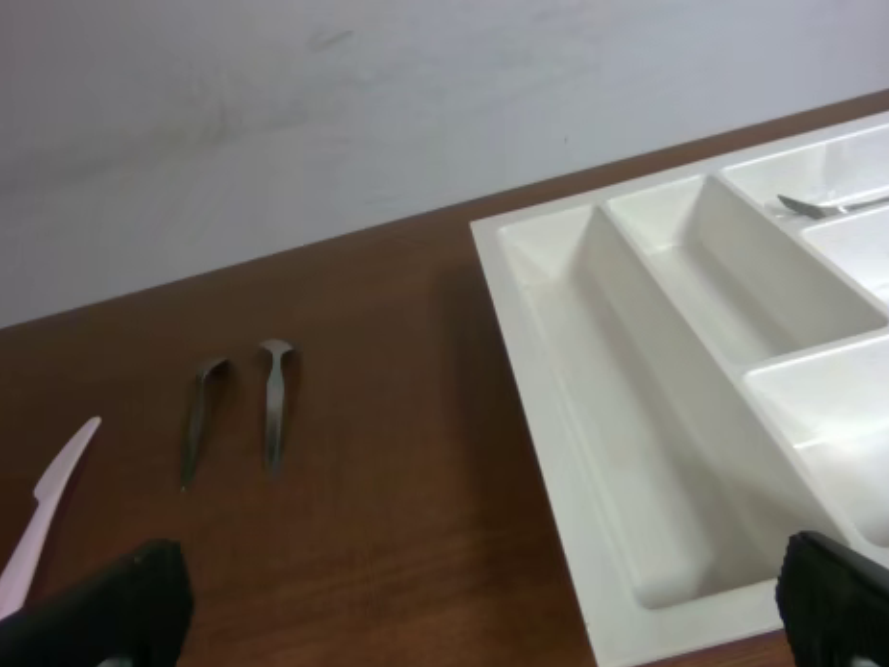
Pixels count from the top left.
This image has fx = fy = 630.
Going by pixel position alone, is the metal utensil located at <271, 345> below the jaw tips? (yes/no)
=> No.
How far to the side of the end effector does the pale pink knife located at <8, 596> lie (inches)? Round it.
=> About 10 in left.
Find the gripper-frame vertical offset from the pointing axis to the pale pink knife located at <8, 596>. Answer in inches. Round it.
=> Move 8 in down.
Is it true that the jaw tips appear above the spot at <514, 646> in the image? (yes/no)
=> Yes.
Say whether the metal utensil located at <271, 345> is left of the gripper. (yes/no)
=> yes
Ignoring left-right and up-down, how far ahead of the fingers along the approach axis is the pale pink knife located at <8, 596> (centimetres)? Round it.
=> Around 17 cm forward.
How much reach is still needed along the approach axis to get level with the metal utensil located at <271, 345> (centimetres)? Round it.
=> Around 36 cm to go.
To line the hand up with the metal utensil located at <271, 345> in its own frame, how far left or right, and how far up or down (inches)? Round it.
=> It's 7 in left and 5 in down in the gripper's frame.
